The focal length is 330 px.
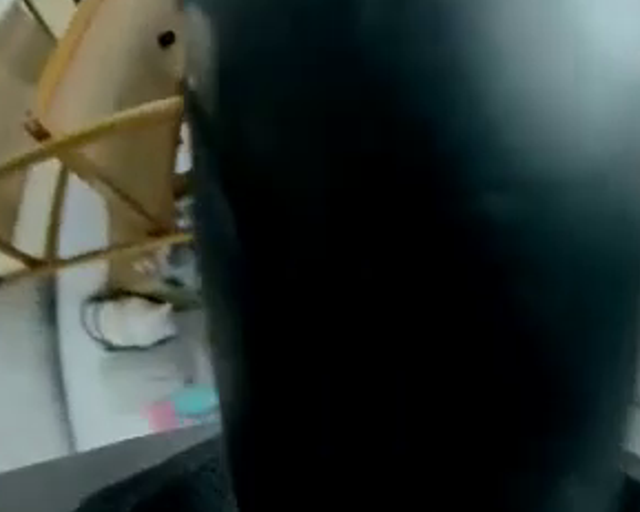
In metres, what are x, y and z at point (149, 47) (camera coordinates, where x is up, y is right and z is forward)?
(0.400, -0.350, 0.592)

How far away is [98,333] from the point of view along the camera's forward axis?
64.6 centimetres

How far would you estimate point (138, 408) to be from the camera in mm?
665

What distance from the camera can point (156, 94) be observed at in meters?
0.608

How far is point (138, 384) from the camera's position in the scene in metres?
0.676

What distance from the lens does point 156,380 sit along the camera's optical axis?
28.15 inches

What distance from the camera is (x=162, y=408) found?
71.9cm

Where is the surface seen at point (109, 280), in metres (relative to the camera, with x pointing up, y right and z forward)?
(-0.051, -0.456, 0.700)

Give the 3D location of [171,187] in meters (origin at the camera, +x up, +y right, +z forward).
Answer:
(0.117, -0.260, 0.579)

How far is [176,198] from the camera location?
1.917 feet

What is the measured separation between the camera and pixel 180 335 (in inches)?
32.78

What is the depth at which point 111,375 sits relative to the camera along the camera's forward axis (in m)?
0.638
